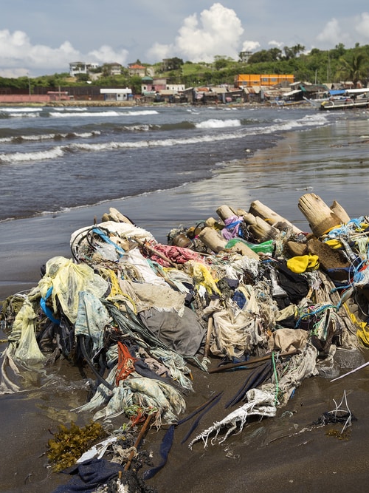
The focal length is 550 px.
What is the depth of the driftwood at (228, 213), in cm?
720.7
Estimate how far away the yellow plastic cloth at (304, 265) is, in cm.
550.4
